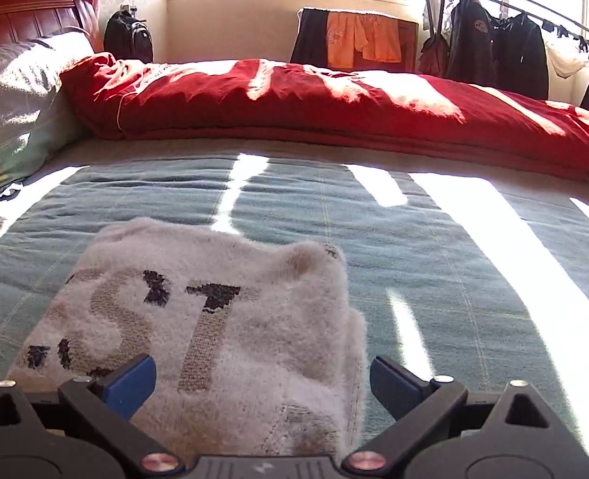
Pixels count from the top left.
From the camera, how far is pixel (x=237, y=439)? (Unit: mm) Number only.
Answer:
151
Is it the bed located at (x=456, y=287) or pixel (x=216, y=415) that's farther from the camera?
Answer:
bed located at (x=456, y=287)
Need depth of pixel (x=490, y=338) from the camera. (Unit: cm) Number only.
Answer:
30.9
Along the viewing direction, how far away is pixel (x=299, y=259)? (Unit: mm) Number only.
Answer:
285
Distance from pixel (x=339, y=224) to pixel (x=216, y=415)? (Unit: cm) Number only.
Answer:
35.0
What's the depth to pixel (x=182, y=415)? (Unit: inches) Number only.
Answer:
6.4
